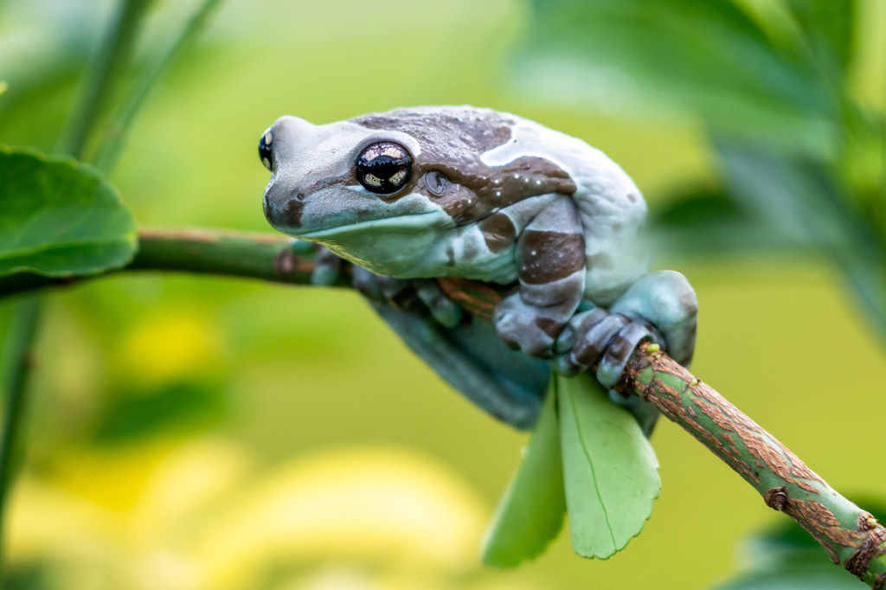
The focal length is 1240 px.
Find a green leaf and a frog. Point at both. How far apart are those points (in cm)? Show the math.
Green leaf: at (602, 468), depth ≈ 16.7 cm
Frog: at (485, 226), depth ≈ 16.7 cm
Offset in the image plane ≈ 3.6 cm
Depth offset = 16.7 − 16.7 = 0.0 cm
Total distance = √(offset in the image plane² + depth offset²) = √(3.6² + 0.0²) = 3.6 cm
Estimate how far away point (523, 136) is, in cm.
17.0
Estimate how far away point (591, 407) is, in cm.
17.2
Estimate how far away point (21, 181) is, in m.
0.17
